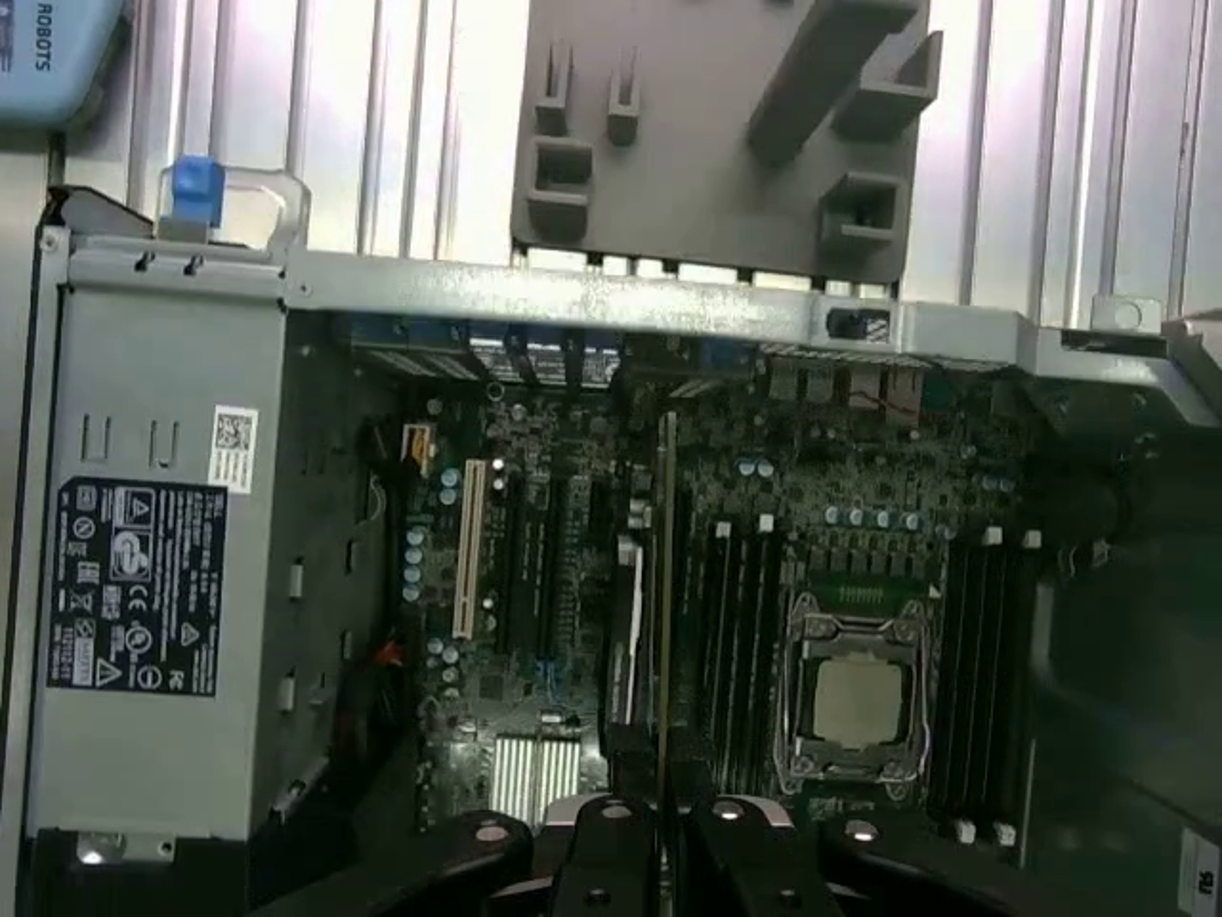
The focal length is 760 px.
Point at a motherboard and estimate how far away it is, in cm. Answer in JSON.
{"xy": [715, 554], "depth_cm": 37.8}
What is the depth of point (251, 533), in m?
0.228
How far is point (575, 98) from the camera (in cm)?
38.6
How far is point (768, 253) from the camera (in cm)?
39.4
